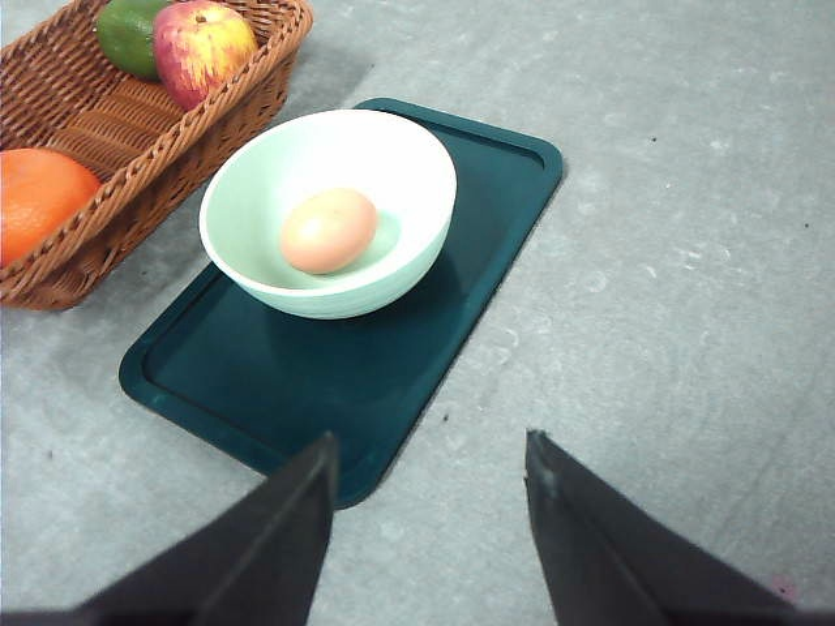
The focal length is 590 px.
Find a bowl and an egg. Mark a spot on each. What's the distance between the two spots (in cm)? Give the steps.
Bowl: pixel (380, 157), depth: about 34.5 cm
Egg: pixel (328, 231), depth: about 32.6 cm
Offset across the image: about 5.4 cm
Depth offset = 34.5 - 32.6 = 1.9 cm
Total distance = sqrt(offset across the image^2 + depth offset^2) = sqrt(5.4^2 + 1.9^2) = 5.7 cm
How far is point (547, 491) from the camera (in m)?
0.103
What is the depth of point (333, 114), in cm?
34.1
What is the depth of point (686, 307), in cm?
31.9
